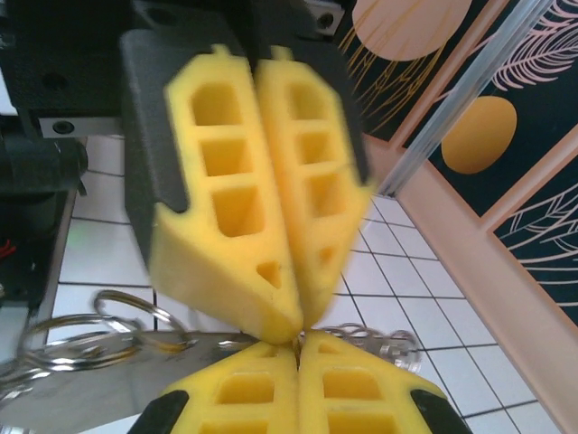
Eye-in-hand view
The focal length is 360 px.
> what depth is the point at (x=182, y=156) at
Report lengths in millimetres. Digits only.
69
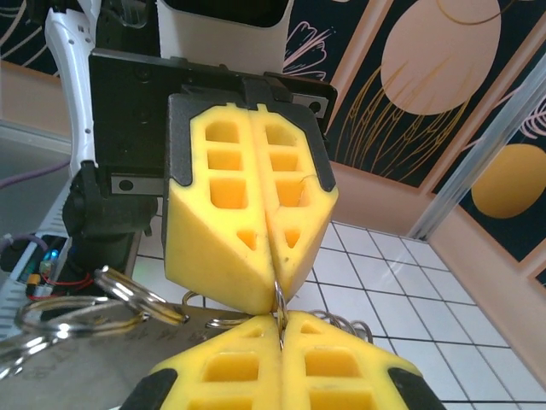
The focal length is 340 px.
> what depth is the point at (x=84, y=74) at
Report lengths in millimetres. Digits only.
374
